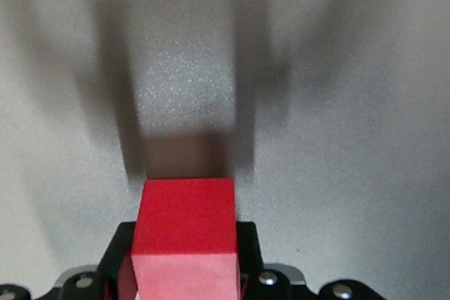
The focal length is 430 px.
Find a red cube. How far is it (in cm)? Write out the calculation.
Location: (184, 245)
Endpoints: (133, 246), (237, 246)
Size in the image = 237 - 133 = 104 px
True size: about 3.4 cm
Depth = focal length * true size / size in the image = 430 * 3.4 / 104 = 14.1 cm
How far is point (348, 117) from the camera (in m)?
0.162
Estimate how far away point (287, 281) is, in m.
0.114
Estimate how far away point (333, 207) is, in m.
0.186
